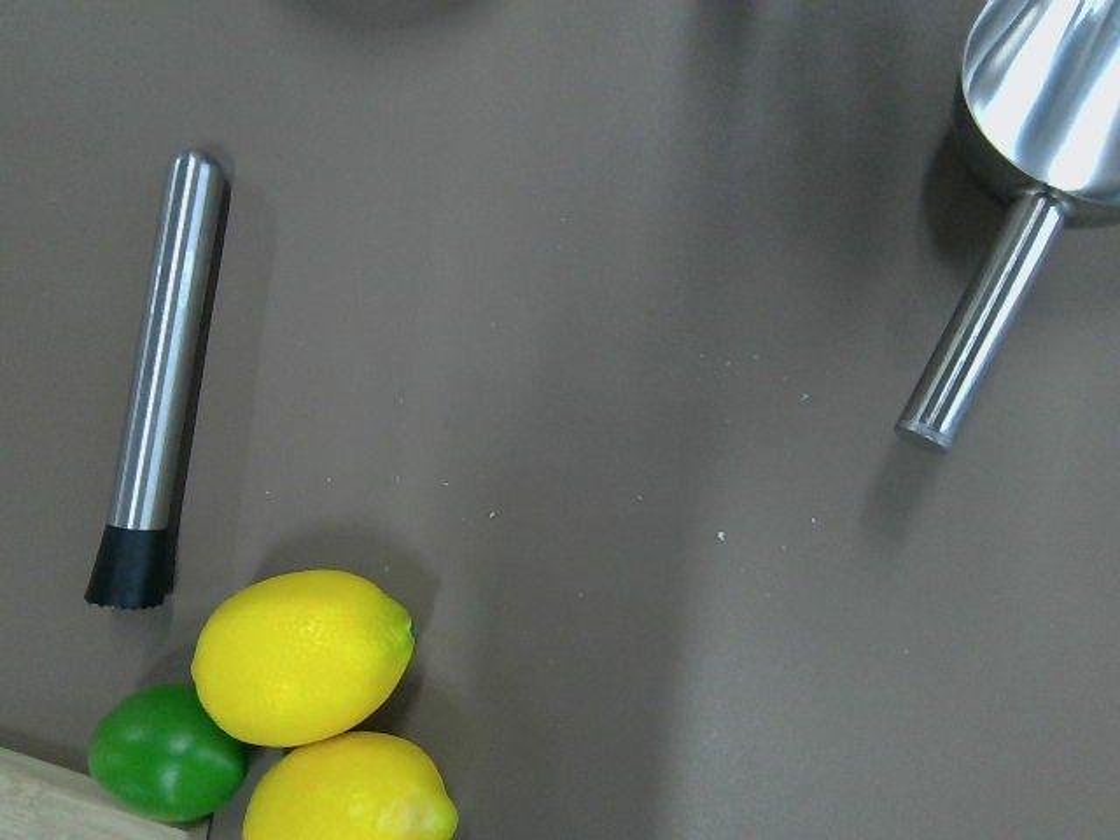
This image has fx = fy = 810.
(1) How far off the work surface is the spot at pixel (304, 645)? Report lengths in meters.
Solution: 0.055
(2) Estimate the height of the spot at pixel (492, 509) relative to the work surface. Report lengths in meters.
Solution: 0.000
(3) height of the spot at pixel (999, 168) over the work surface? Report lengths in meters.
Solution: 0.043
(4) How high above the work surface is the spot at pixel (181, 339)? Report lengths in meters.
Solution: 0.016
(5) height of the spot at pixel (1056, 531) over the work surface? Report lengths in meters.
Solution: 0.000
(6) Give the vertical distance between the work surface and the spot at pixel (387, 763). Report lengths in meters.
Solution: 0.042
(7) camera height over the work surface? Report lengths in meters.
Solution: 0.342
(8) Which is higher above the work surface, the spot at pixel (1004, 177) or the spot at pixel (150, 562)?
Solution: spot at pixel (1004, 177)
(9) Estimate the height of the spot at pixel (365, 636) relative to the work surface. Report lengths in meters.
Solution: 0.044
